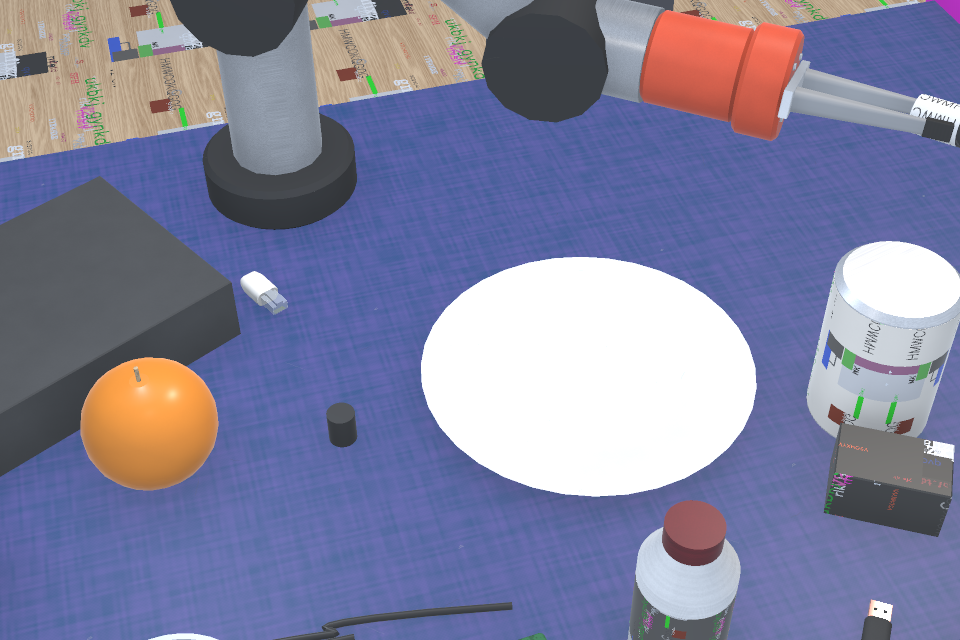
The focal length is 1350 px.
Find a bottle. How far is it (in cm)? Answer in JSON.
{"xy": [685, 578], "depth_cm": 65.3}
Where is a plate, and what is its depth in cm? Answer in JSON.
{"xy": [588, 376], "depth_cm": 86.5}
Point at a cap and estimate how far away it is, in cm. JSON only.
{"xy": [341, 424], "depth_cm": 81.3}
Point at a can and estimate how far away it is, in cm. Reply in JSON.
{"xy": [884, 339], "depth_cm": 75.8}
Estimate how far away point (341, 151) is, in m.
0.990
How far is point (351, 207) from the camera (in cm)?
99.9
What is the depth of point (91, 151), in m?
1.052
